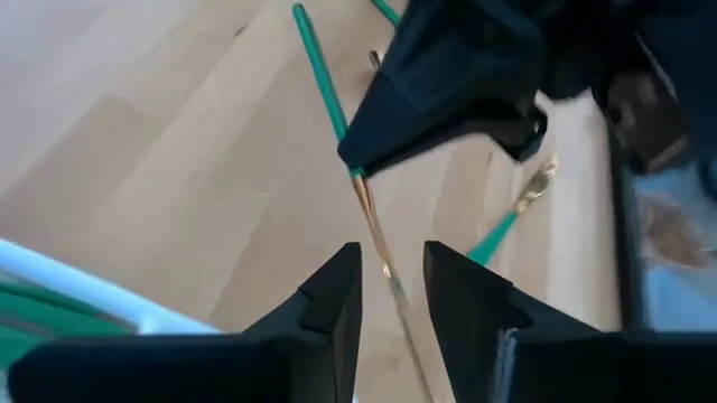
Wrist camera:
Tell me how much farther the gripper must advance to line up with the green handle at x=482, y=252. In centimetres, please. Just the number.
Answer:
21.2
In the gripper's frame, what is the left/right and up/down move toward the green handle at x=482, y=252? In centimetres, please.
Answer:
right: 10.7, down: 11.1
